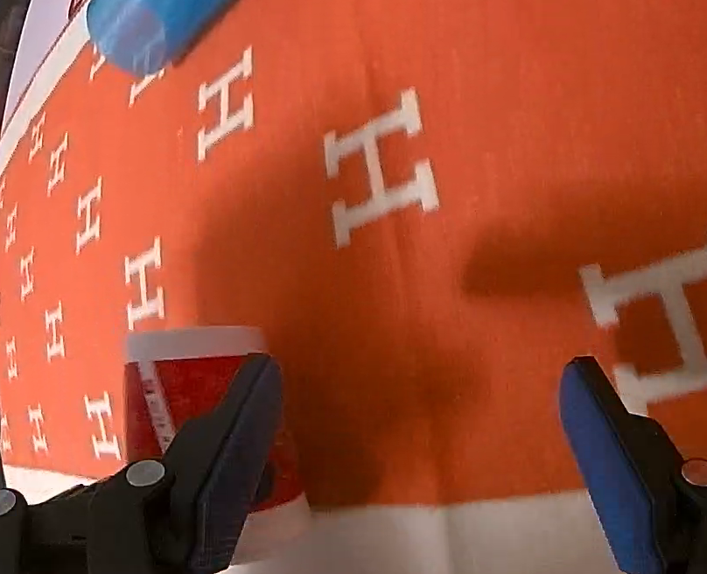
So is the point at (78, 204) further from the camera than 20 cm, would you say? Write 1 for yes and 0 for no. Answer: 1
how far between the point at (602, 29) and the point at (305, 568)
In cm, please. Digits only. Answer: 23.5
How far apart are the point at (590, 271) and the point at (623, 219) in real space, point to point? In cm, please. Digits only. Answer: 1.8
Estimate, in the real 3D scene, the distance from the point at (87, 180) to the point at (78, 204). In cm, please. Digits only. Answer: 2.2
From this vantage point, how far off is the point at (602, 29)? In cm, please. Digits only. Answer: 14.1
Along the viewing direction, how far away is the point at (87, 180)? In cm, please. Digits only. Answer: 38.4
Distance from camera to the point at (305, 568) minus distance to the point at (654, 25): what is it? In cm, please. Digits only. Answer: 8.2
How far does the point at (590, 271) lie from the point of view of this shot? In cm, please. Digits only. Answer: 14.3
